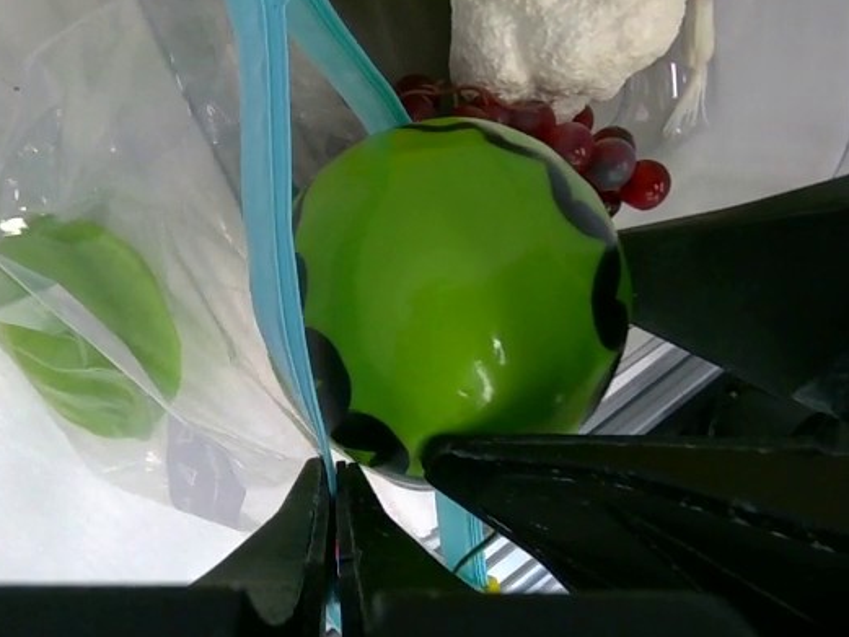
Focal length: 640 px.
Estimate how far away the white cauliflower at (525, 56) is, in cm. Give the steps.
True span ≈ 8.2 cm
Endpoints: (452, 56), (660, 56)
Span in pixels = 660 - 452 = 208 px
Distance = focal length * true span / span in pixels = 640 * 8.2 / 208 = 25.2 cm
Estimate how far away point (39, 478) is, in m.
0.285
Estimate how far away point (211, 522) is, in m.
0.332
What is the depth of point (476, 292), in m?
0.112
